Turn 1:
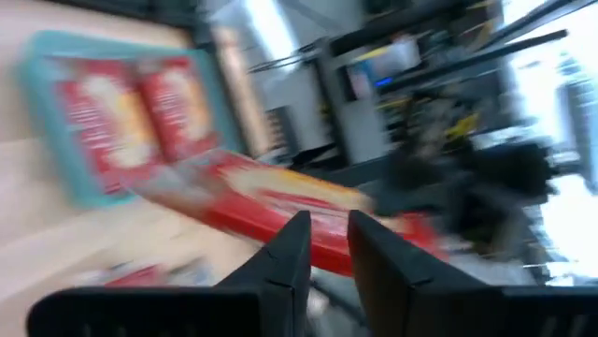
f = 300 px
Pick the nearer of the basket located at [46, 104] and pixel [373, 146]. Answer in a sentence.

Looking at the basket located at [46, 104] and pixel [373, 146], what sits nearer the lens is the basket located at [46, 104].

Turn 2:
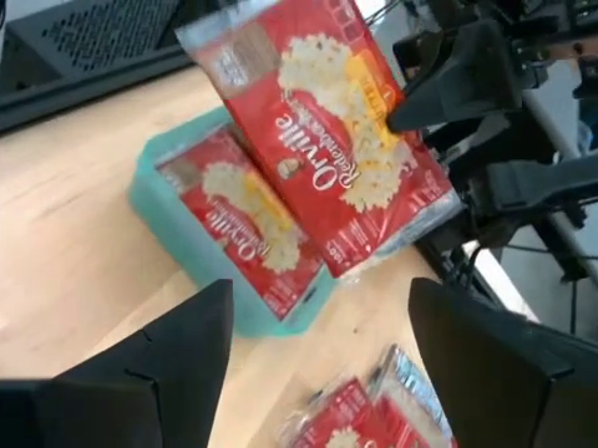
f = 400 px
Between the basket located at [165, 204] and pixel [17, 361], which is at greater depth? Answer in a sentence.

When the basket located at [165, 204] and pixel [17, 361] are compared by camera distance, the farther is the basket located at [165, 204].

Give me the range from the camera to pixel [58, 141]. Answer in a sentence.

The range from the camera to pixel [58, 141] is 31.0 centimeters.

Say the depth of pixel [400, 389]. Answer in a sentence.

Pixel [400, 389] is at a depth of 43.5 centimeters.

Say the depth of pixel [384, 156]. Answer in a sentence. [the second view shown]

The z-distance from the camera to pixel [384, 156] is 26.0 centimeters.

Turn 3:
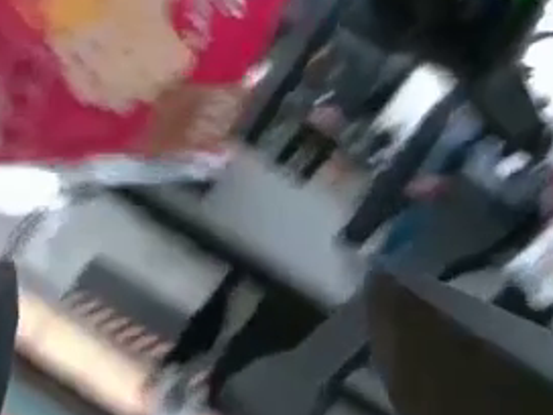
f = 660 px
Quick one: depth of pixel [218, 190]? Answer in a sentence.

Relative to the camera, pixel [218, 190] sits at a depth of 102.4 centimeters.

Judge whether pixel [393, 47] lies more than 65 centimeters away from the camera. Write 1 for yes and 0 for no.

0

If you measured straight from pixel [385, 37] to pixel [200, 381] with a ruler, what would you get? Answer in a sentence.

From pixel [385, 37] to pixel [200, 381] it is 52.1 centimeters.

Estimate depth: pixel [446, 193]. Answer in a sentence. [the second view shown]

In camera coordinates, pixel [446, 193] has a depth of 26.7 centimeters.

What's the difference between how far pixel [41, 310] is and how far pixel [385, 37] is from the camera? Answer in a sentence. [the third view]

The difference in camera distance, pixel [41, 310] minus pixel [385, 37], is 35.1 centimeters.

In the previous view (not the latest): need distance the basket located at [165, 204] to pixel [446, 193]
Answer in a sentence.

distance from the basket located at [165, 204] to pixel [446, 193] is roughly 19.8 centimeters

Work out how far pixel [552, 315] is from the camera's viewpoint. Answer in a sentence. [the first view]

The z-distance from the camera to pixel [552, 315] is 3.5 centimeters.

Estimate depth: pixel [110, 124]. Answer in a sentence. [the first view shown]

The distance between the lens and pixel [110, 124] is 33.2 centimeters.

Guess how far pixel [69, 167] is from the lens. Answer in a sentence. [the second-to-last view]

The estimated depth of pixel [69, 167] from the camera is 30.8 centimeters.

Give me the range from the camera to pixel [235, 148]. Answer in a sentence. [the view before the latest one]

Pixel [235, 148] is at a depth of 33.7 centimeters.

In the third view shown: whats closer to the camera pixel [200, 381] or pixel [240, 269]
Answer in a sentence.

Pixel [200, 381] and pixel [240, 269] differ in depth, and the closer of them is pixel [200, 381].

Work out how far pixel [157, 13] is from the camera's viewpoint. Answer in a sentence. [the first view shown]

Seen from the camera, pixel [157, 13] lies at a depth of 48.4 centimeters.

